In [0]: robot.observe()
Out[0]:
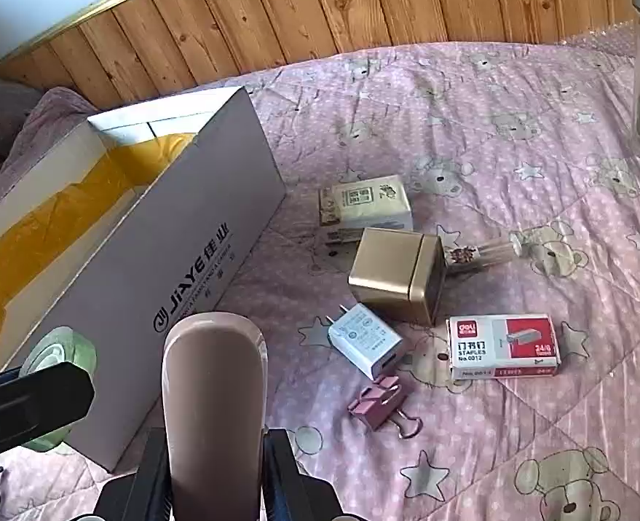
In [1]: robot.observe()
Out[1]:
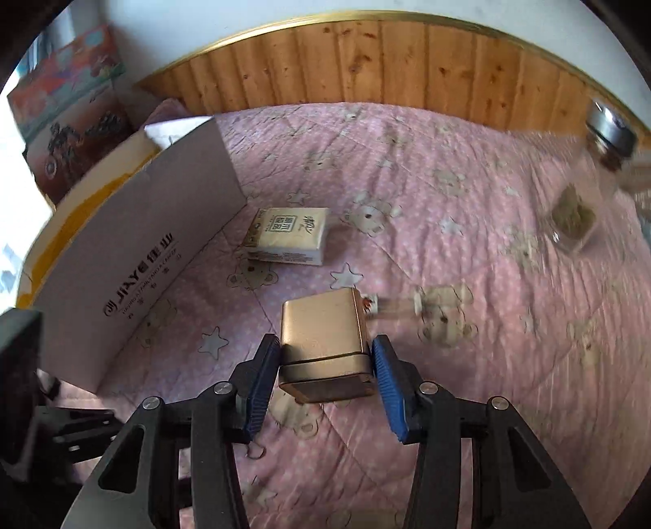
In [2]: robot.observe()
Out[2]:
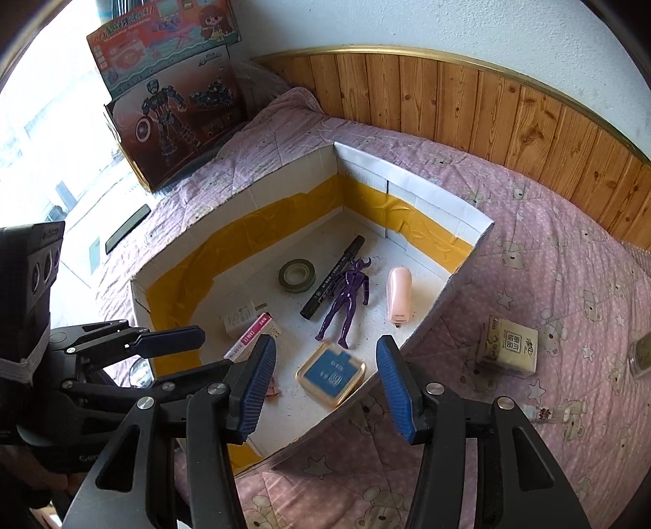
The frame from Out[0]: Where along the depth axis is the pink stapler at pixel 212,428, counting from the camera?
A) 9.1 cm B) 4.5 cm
A
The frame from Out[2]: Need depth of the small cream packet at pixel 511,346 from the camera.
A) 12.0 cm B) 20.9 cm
B
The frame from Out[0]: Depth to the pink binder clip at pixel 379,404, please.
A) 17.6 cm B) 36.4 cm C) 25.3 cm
C
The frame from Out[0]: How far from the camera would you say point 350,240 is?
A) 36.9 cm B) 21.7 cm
A
